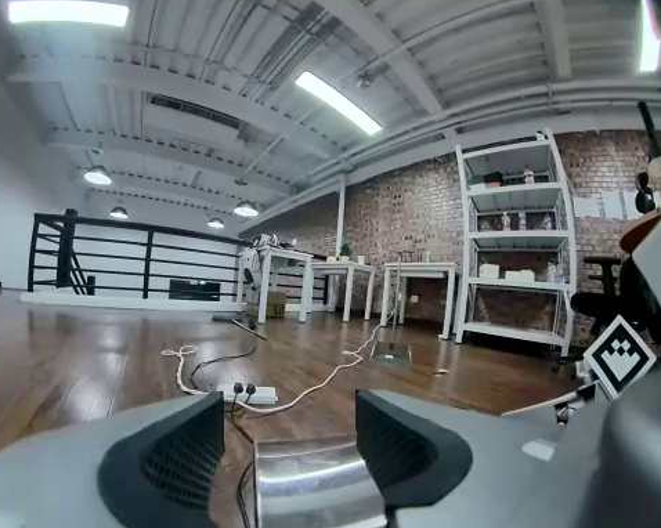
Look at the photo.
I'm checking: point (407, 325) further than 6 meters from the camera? no
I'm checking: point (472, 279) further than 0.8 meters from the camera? yes
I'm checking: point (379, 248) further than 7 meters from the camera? no
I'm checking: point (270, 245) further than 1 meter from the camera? yes
